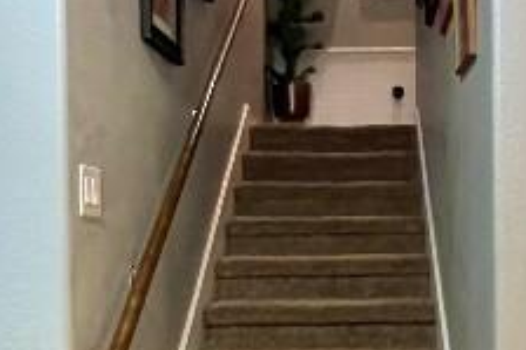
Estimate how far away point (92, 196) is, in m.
1.769
